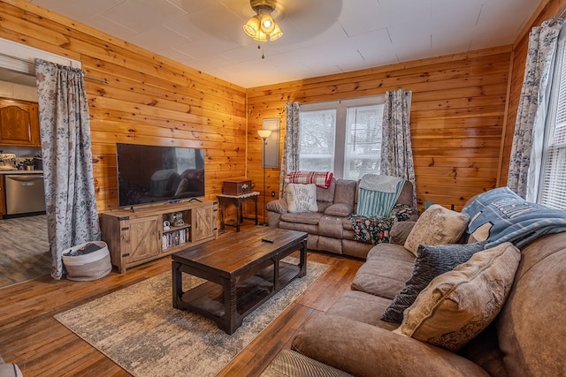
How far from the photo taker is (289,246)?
246 centimetres

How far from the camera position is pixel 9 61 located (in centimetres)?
236

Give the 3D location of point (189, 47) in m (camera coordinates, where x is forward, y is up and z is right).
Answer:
(3.24, 1.72, -1.13)

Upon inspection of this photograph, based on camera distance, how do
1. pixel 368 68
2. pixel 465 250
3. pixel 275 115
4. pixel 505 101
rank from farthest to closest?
pixel 275 115, pixel 368 68, pixel 505 101, pixel 465 250

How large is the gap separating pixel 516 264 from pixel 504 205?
0.69 metres

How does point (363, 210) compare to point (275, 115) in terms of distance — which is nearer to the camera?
point (363, 210)

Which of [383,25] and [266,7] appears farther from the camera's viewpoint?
[383,25]

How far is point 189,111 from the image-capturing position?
4.01 m

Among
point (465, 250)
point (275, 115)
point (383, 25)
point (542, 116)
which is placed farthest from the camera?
point (275, 115)

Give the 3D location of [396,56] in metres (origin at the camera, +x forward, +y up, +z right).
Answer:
(3.49, 1.73, 1.49)

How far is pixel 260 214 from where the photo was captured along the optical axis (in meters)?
5.09

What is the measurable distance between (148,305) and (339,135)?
3419 millimetres

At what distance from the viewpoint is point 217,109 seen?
4.50m

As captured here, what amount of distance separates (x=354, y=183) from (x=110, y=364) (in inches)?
132

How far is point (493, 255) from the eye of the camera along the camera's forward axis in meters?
1.03

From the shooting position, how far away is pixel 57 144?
2520mm

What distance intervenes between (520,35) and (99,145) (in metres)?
4.75

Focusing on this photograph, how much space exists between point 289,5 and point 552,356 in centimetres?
266

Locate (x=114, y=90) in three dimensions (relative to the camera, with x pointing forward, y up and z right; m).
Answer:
(3.09, 1.14, -1.96)

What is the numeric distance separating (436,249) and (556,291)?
47 cm

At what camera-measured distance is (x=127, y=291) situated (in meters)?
2.39

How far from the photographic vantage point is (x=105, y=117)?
120 inches

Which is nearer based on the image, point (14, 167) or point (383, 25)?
point (383, 25)
